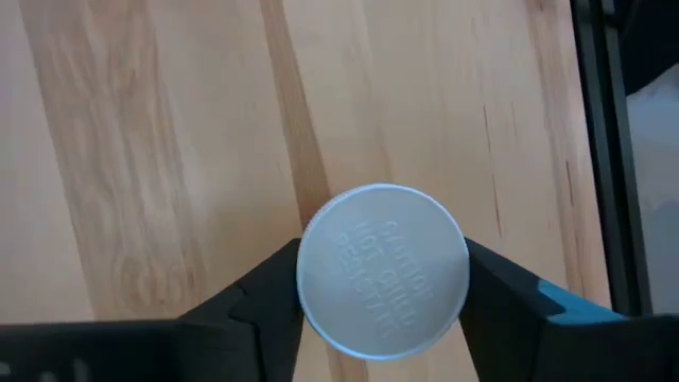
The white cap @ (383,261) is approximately 4 cm in width.
